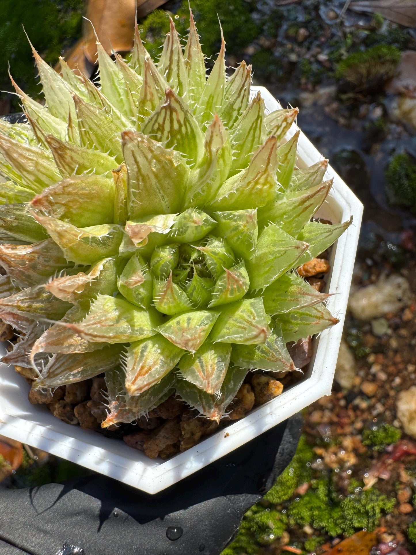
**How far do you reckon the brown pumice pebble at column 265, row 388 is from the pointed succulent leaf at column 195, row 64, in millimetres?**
66 mm

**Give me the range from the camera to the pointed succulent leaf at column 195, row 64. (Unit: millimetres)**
111 mm

